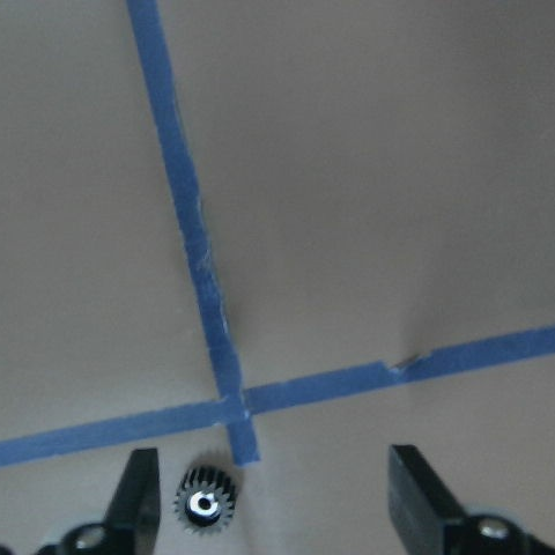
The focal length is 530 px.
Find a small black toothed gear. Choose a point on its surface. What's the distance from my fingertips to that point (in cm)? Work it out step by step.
Where the fingertips would meet: at (273, 474), depth ≈ 16.0 cm
Small black toothed gear: at (205, 494), depth ≈ 20.4 cm
Forward = object depth - fingertip depth = 20.4 - 16.0 = 4.4 cm
Right of the fingertips ≈ -2.3 cm
Down from the fingertips ≈ 2.4 cm
Distance = √(forward² + right² + down²) = √(4.4² + (-2.3)² + 2.4²) = 5.5 cm
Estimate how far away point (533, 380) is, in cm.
19.3
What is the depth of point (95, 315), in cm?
20.1
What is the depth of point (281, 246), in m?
0.194
